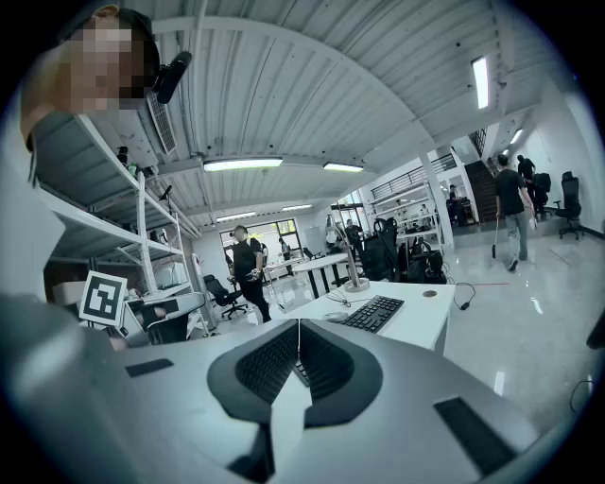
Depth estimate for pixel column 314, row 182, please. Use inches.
158.5
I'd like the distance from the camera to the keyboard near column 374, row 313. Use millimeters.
440
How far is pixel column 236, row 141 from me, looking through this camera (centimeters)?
174.3
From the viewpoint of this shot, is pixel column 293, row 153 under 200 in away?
Yes
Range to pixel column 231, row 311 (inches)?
108.5
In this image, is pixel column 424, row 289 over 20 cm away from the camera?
Yes
